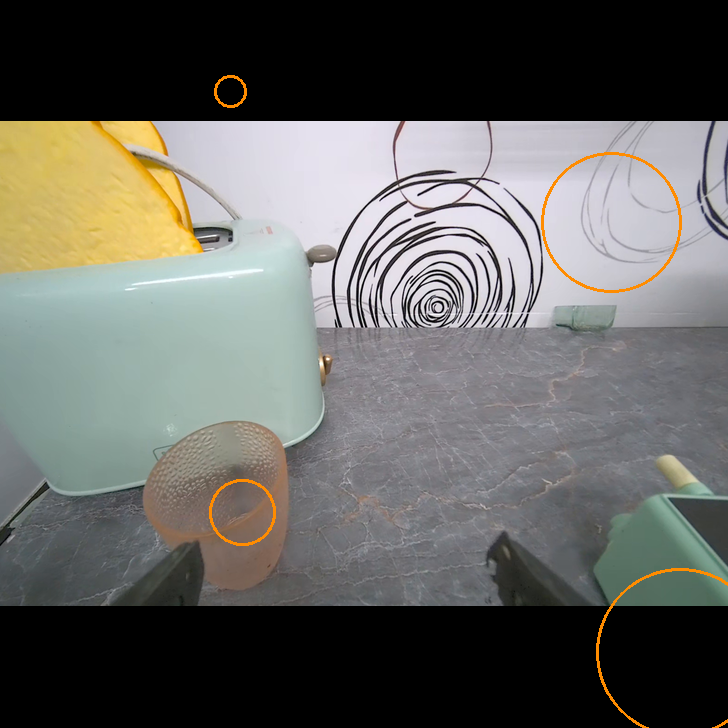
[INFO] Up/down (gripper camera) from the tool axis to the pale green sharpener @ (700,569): down
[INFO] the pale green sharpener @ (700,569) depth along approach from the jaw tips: 22 mm
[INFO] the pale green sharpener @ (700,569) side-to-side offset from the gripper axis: 152 mm to the right
